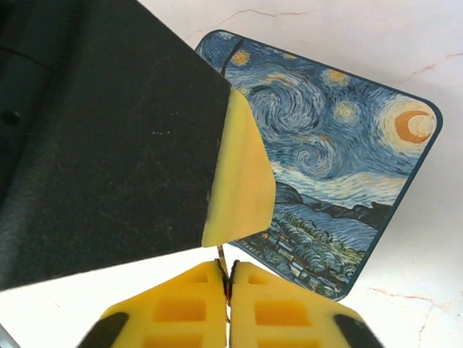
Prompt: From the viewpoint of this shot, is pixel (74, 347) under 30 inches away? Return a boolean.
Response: True

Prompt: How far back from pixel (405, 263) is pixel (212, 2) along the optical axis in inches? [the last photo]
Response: 4.7

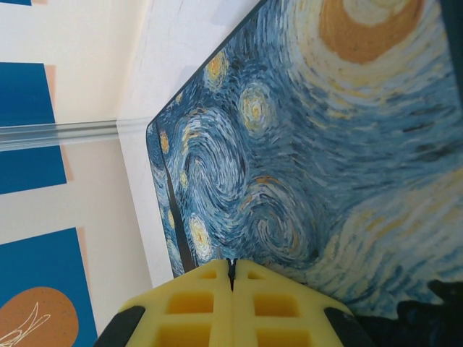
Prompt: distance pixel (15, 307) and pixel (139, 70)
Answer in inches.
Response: 21.5

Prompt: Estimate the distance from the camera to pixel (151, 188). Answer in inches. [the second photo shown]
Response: 19.6

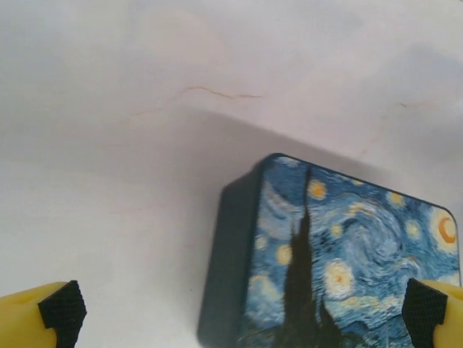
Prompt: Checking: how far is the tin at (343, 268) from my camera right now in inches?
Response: 7.7

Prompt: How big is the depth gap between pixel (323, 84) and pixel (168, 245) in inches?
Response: 4.0

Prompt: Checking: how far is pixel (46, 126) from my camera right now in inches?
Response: 8.8

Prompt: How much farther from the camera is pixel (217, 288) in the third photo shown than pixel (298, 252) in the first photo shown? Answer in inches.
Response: 1.2

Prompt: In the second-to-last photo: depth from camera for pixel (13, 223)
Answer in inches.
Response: 24.0

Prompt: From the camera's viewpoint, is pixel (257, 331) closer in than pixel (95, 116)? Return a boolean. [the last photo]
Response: True

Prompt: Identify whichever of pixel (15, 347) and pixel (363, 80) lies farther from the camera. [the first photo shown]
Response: pixel (15, 347)

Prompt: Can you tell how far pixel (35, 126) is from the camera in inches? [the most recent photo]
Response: 8.7

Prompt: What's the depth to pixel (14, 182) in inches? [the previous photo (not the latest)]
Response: 24.7

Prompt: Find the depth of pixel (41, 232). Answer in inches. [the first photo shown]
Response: 1.8

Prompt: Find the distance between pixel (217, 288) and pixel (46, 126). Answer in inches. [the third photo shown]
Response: 6.3

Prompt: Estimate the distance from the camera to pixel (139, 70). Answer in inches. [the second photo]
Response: 17.3

